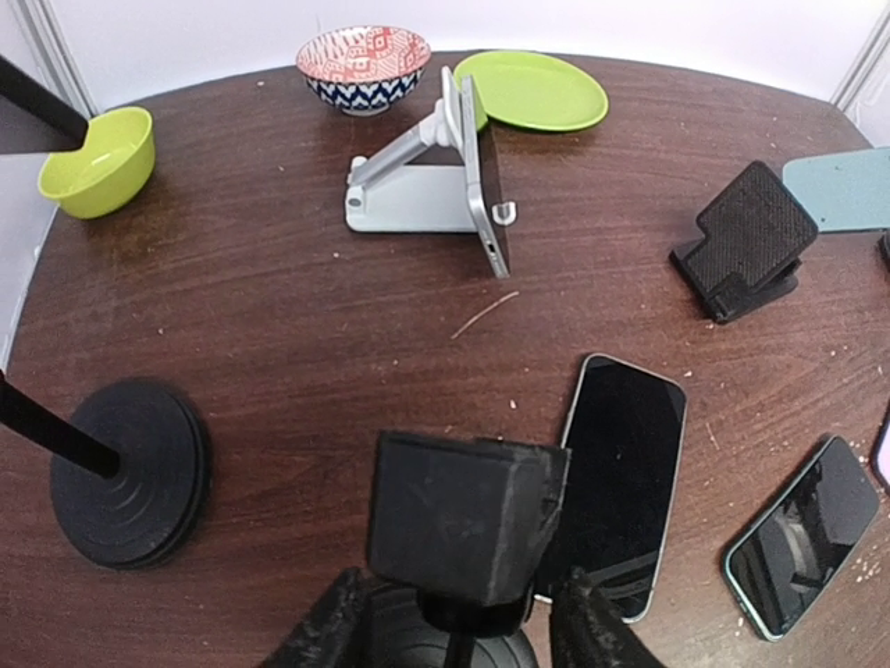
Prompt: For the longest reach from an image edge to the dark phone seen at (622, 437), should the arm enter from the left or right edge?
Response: left

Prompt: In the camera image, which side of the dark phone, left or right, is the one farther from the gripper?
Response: right

